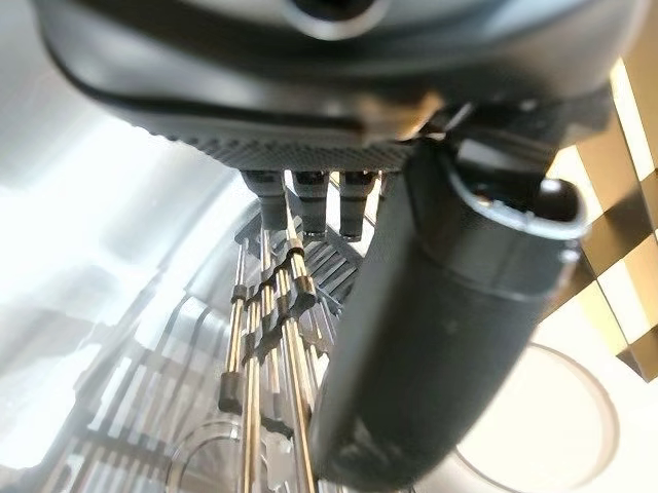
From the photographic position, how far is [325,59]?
4.4cm

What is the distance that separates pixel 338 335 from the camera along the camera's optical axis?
77 millimetres

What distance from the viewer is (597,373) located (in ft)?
0.79

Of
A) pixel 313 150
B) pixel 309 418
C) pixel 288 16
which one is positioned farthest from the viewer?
pixel 309 418

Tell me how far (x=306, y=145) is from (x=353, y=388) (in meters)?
0.06

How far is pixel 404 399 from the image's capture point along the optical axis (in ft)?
0.22

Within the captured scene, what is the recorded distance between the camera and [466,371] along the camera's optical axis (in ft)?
0.20

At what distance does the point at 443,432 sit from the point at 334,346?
0.03 m

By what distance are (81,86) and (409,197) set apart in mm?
57

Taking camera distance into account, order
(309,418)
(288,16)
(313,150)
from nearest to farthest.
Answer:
(288,16) → (313,150) → (309,418)

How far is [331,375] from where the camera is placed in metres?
0.08

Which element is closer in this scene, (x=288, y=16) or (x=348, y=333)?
(x=288, y=16)

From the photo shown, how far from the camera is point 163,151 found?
0.30 metres

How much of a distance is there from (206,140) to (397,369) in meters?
0.06

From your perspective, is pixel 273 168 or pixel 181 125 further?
pixel 273 168

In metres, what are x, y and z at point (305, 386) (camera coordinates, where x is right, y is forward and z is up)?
(-0.013, 0.109, -0.045)

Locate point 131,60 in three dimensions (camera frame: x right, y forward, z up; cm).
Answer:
(-3.0, 4.4, 2.8)

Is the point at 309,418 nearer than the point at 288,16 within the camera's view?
No

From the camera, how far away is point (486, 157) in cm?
5.3

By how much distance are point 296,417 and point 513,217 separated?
8.4 centimetres

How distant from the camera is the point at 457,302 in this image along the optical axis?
5.5cm

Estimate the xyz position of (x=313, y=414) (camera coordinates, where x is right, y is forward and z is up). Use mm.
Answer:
(-9, 92, -46)
